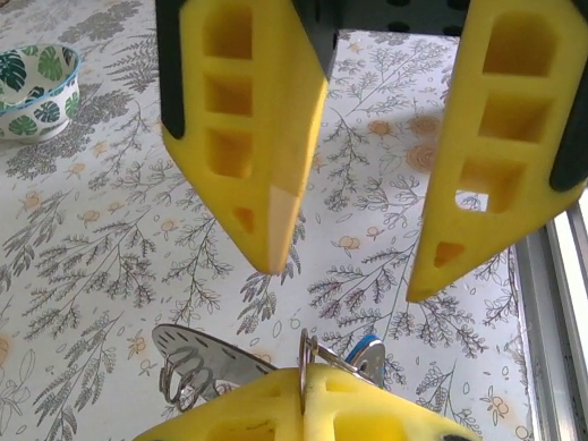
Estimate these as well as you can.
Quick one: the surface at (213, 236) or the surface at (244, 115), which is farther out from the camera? the surface at (213, 236)
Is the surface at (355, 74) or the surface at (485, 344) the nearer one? the surface at (485, 344)
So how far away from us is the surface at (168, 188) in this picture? 35.7 centimetres
